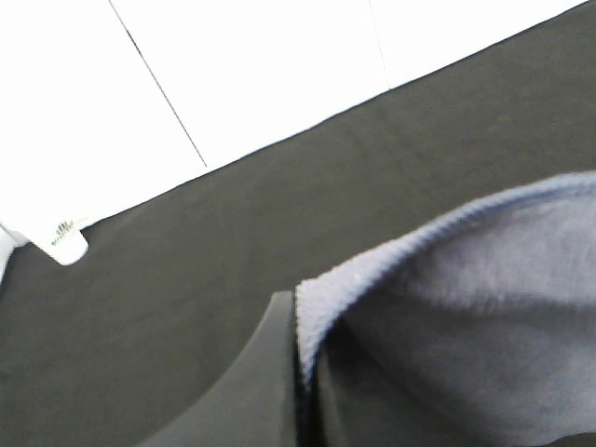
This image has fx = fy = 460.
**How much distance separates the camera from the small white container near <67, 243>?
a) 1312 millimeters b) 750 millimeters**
b

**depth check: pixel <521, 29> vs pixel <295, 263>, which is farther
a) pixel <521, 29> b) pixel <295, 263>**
a

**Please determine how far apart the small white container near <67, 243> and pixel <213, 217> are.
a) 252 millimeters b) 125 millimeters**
a

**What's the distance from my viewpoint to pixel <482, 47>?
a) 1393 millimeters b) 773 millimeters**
b

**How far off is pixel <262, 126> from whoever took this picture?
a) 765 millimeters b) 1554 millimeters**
a

